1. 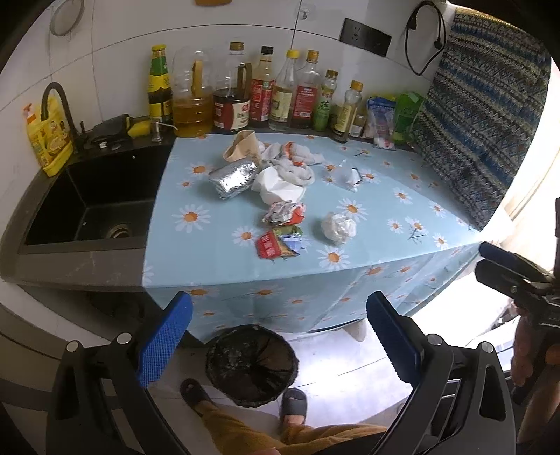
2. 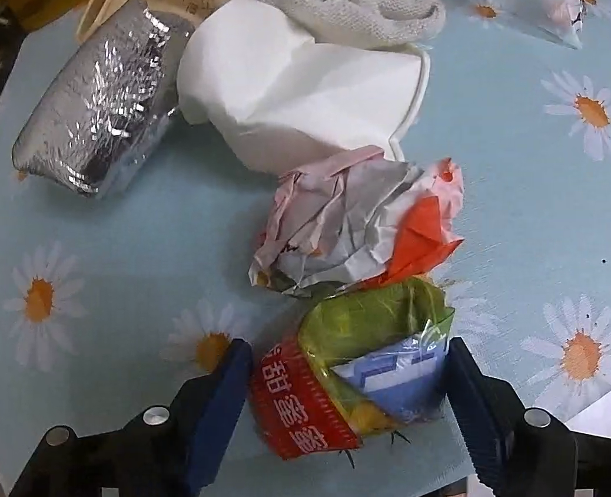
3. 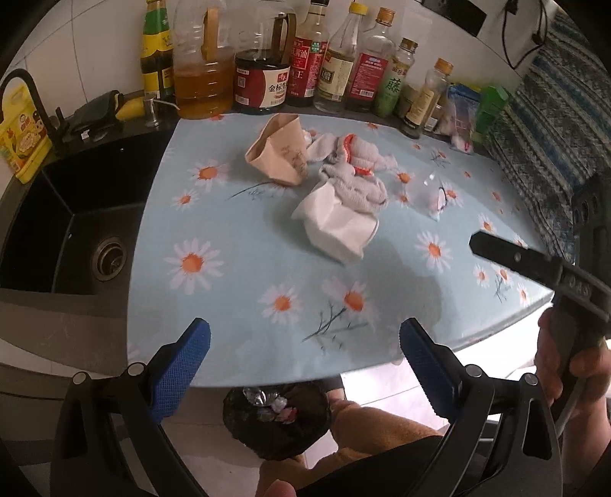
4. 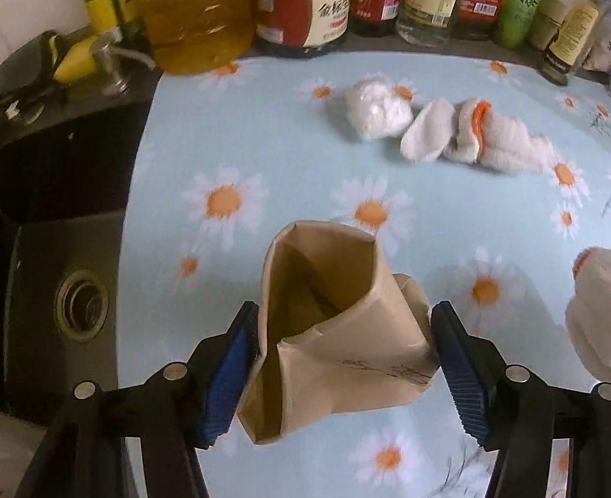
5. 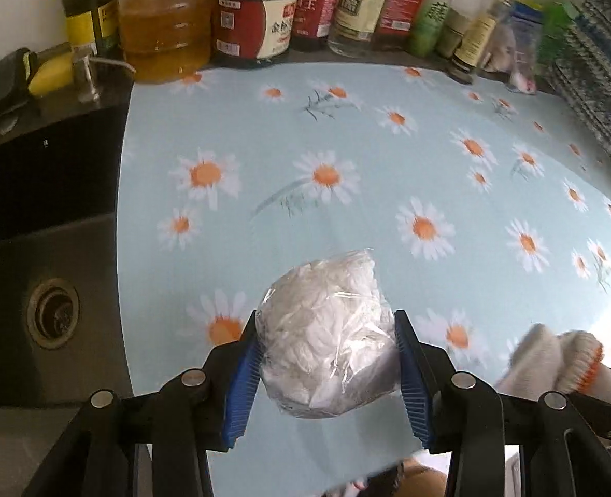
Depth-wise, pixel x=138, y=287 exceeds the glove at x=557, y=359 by 84 millimeters.
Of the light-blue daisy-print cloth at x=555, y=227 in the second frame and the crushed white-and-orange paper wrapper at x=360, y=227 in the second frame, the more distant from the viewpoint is the light-blue daisy-print cloth.
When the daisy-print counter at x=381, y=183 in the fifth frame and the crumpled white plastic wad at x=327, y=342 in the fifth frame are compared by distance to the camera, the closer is the crumpled white plastic wad.
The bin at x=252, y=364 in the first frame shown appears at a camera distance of 632 millimeters.
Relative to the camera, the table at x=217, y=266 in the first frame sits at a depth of 299 millimeters.
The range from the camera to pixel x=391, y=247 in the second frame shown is 92 millimeters.
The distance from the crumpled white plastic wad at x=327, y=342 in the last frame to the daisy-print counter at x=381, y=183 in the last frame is 225 millimeters.
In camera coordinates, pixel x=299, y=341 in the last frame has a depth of 90 millimeters.
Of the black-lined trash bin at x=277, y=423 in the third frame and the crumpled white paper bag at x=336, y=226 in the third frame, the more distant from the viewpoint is the black-lined trash bin.
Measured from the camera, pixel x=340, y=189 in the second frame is 95 millimeters away.
